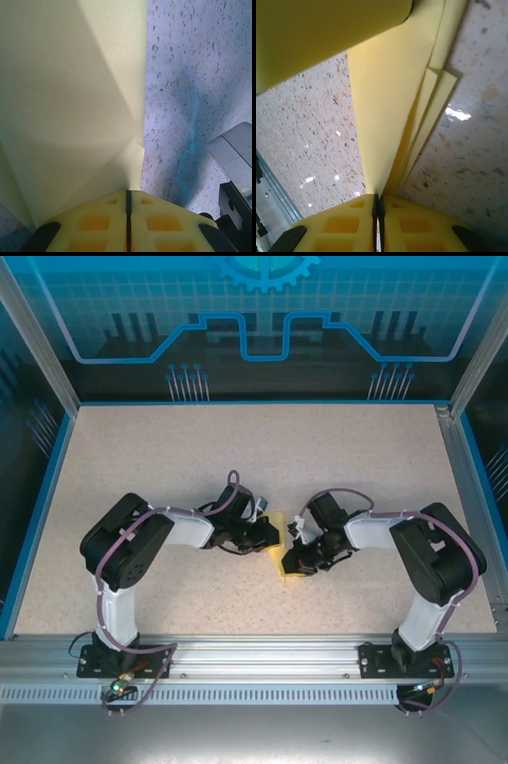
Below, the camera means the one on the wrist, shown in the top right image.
Question: What's the range from the camera to pixel (x=350, y=17)? I need it in mm.
Answer: Around 37 millimetres.

Question: What's the straight distance from pixel (x=474, y=111) over to the paper seen at (x=385, y=105)? I need it in mm.
Answer: About 30 millimetres.

Question: Quick one: depth of the paper seen at (x=385, y=105)? I need it in mm.
Answer: Roughly 71 millimetres.

